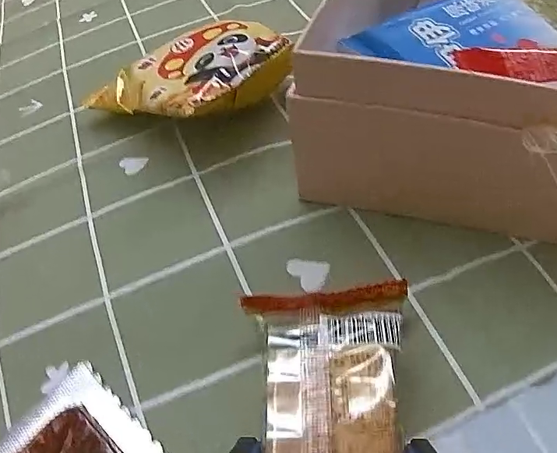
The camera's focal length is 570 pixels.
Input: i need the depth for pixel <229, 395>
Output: About 18.3 cm
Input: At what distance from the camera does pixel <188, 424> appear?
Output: About 17.8 cm
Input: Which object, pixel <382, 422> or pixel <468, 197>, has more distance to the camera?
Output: Pixel <468, 197>
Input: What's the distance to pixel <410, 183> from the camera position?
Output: About 21.0 cm
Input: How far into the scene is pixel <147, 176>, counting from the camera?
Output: About 26.1 cm
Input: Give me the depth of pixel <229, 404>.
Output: About 18.1 cm
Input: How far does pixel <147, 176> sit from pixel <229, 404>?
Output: About 12.1 cm
